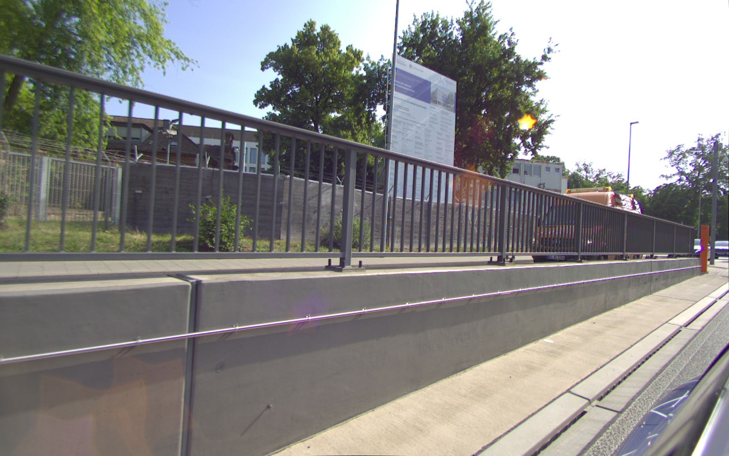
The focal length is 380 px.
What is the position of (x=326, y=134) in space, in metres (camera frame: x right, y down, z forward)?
(-0.25, -0.64, 2.82)

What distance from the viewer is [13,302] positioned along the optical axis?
4.15 meters

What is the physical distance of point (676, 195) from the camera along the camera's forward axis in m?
66.7

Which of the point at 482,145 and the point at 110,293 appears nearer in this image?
the point at 110,293

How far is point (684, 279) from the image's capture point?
10.6m

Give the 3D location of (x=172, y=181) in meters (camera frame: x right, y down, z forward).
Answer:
(-5.64, -1.21, 11.35)

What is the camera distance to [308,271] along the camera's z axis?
348 inches

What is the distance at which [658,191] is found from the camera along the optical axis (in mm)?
68298

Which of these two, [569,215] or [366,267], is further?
[366,267]

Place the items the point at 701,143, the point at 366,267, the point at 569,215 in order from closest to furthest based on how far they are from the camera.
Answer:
the point at 569,215
the point at 366,267
the point at 701,143

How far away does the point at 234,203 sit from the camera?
11.8 metres

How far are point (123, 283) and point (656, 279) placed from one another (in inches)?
427

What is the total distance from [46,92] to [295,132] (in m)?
1.36

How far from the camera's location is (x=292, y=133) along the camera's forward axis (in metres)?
2.59

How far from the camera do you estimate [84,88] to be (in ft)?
6.19

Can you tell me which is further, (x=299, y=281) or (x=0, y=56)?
(x=299, y=281)

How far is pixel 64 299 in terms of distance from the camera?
440cm

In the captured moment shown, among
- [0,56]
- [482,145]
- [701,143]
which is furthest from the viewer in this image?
[701,143]

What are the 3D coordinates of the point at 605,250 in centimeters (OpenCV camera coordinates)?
(459, 48, 703)

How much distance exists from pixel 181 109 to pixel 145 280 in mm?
4990

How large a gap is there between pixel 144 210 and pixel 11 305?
787 cm

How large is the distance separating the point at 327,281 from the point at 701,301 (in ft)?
24.9

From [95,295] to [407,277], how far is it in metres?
5.45
